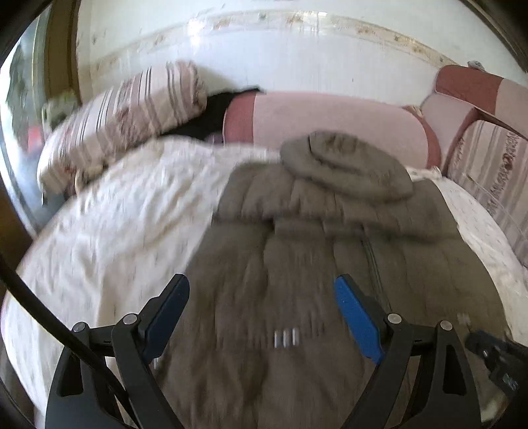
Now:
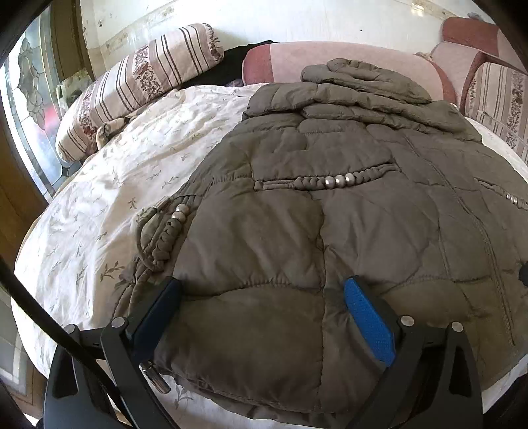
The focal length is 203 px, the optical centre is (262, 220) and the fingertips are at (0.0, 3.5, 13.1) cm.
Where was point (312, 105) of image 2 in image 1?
[282, 218]
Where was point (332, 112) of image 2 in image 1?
[302, 228]
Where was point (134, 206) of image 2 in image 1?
[116, 314]
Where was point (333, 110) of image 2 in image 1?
[303, 226]
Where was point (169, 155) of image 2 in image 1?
[142, 251]
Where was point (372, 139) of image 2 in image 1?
[333, 272]
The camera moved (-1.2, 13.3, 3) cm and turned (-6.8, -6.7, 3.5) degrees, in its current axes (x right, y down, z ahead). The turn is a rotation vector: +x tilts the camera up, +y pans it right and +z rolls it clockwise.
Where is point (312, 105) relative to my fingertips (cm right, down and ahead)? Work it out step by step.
Match in image 1: (282, 218)
Lens distortion: too large to triangulate
Estimated depth ≈ 26.6 cm
Right of the camera ≈ 7.5 cm
Down from the camera ≈ -17.4 cm
From the fingertips = (right, down, depth) − fingertips = (7.5, -17.4, 26.6) − (0.0, 3.5, 13.1) = (7.5, -20.9, 13.5) cm
Would closing now pinch that exact spot? no
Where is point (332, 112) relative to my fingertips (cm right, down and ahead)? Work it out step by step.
Match in image 1: (302, 228)
Lens distortion: too large to triangulate
Estimated depth ≈ 25.3 cm
Right of the camera ≈ 10.2 cm
Down from the camera ≈ -15.7 cm
From the fingertips = (right, down, depth) − fingertips = (10.2, -15.7, 25.3) − (0.0, 3.5, 13.1) = (10.2, -19.2, 12.2) cm
Would closing now pinch that exact spot? no
